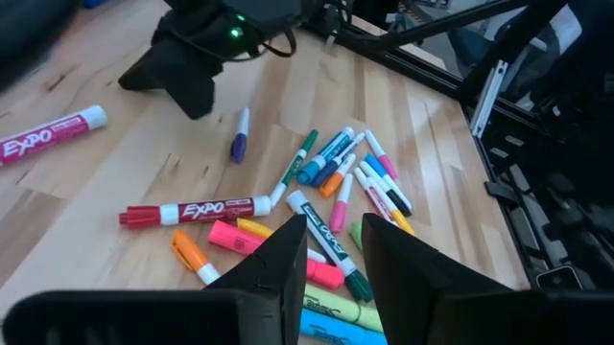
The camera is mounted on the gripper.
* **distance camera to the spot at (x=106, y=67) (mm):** 335
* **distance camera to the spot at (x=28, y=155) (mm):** 246
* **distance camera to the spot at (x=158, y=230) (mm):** 251
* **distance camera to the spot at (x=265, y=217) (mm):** 297
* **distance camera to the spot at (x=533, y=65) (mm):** 2077
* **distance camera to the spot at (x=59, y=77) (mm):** 304
